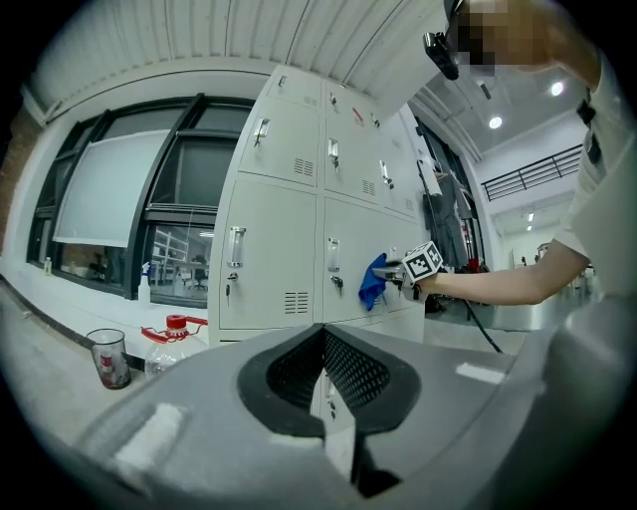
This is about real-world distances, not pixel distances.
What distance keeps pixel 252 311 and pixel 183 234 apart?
1029 mm

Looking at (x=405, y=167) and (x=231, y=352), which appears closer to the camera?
(x=231, y=352)

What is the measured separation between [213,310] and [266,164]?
0.451 meters

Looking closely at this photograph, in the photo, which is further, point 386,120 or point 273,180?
point 386,120

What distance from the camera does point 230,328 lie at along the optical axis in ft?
1.087

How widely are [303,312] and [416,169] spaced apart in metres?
2.254

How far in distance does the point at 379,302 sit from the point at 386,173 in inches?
23.86

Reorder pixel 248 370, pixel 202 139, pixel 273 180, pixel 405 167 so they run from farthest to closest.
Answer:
pixel 202 139
pixel 405 167
pixel 273 180
pixel 248 370

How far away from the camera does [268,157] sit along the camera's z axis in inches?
16.94

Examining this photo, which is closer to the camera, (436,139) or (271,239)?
(271,239)

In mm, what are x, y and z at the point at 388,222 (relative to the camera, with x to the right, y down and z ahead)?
(299, -136, 615)

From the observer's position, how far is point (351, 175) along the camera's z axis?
22.14 inches

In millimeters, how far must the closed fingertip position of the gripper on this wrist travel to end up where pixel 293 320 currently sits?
332

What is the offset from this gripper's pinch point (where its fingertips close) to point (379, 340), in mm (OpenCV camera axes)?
(32, 4, -22)

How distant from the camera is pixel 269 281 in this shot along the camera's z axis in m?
0.391

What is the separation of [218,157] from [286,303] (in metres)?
1.404

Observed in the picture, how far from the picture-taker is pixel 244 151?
398 millimetres

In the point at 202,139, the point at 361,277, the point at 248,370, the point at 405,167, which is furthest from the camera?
the point at 202,139

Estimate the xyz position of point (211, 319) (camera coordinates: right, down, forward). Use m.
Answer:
(-0.275, 0.166, 0.315)

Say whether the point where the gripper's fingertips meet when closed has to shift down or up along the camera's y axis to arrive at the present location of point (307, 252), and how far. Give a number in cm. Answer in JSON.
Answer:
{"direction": "up", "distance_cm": 5.7}

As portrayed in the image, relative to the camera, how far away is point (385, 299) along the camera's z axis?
0.555 meters

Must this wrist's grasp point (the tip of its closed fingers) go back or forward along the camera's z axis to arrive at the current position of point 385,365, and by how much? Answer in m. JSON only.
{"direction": "back", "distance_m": 0.052}

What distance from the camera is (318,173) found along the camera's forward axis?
499 mm

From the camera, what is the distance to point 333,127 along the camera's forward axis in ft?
1.862

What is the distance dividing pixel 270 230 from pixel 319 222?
0.524ft

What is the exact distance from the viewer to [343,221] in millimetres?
516

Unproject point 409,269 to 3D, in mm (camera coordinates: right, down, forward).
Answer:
(229, 40, 351)
